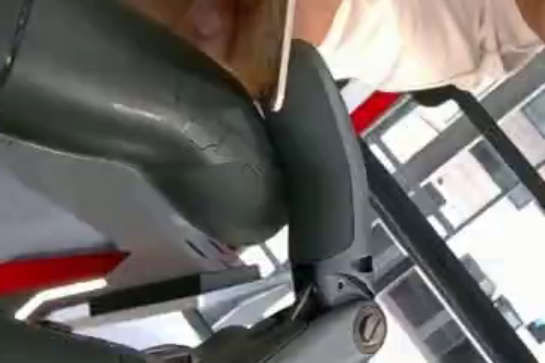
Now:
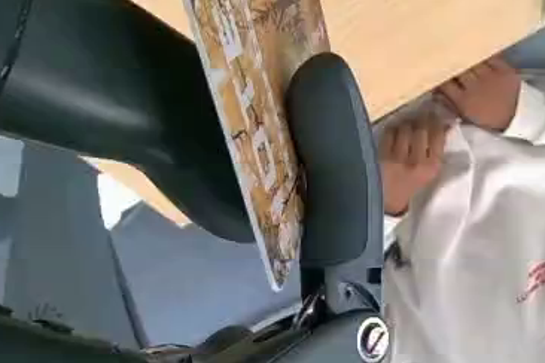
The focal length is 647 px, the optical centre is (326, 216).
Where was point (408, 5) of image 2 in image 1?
out of view
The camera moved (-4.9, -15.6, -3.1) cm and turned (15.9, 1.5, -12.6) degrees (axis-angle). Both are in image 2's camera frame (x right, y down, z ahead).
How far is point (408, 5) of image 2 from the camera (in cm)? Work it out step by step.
Same point in image 1: out of view, so can't triangulate
Depth by eye ≈ 52.0 cm
